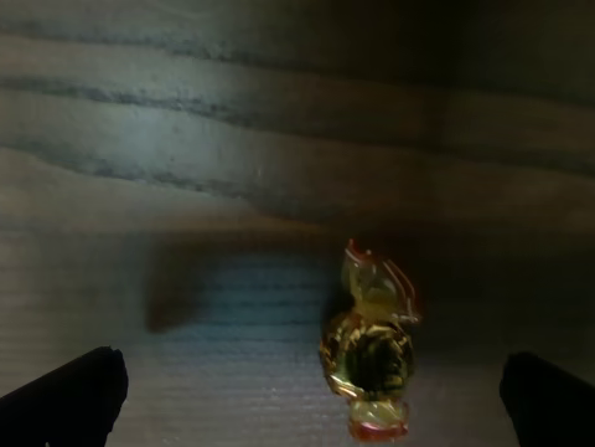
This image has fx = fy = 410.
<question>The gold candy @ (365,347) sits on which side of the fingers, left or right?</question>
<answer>Right</answer>
